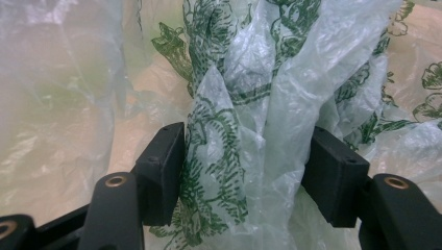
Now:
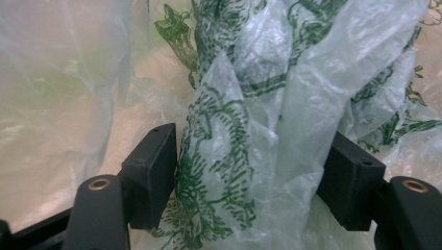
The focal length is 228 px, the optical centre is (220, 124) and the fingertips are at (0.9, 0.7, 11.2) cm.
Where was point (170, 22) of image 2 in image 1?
[166, 38]
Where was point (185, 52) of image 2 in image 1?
[182, 65]
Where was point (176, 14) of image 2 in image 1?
[171, 30]
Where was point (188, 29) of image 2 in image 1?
[183, 43]
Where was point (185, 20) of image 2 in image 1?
[179, 35]
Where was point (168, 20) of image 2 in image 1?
[164, 36]
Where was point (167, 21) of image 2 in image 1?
[163, 37]
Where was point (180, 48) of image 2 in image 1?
[177, 61]
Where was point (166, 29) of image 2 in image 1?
[162, 45]
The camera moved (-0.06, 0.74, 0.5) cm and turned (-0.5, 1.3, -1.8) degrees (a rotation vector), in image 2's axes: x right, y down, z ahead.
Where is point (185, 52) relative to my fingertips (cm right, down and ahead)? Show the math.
In image 1: (182, 65)
Lens distortion: small
Without the rotation = (182, 65) rotated by (0.5, -1.3, 1.8) degrees = (178, 61)
Disparity in y = 61 − 52 = 9 px, too small to triangulate
Depth ≈ 14.2 cm
Right of the camera = (x − centre x) × depth ÷ focal length = (185 − 220) × 14.2 ÷ 228 = -2.2 cm
Down from the camera = (y − centre y) × depth ÷ focal length = (52 − 124) × 14.2 ÷ 228 = -4.5 cm
Offset = (right, down, depth) − fingertips = (-2.2, -4.5, 14.2) − (0.9, 0.7, 11.2) = (-3.1, -5.2, 3.0) cm
Would the fingertips close on that exact spot? no
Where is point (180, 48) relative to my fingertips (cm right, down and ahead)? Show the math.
In image 1: (177, 61)
Lens distortion: small
Without the rotation = (177, 61) rotated by (0.5, -1.3, 1.8) degrees = (174, 57)
Disparity in y = 57 − 48 = 9 px, too small to triangulate
Depth ≈ 14.3 cm
Right of the camera = (x − centre x) × depth ÷ focal length = (180 − 220) × 14.3 ÷ 228 = -2.5 cm
Down from the camera = (y − centre y) × depth ÷ focal length = (48 − 124) × 14.3 ÷ 228 = -4.8 cm
Offset = (right, down, depth) − fingertips = (-2.5, -4.8, 14.3) − (0.9, 0.7, 11.2) = (-3.4, -5.5, 3.1) cm
Would the fingertips close on that exact spot? no
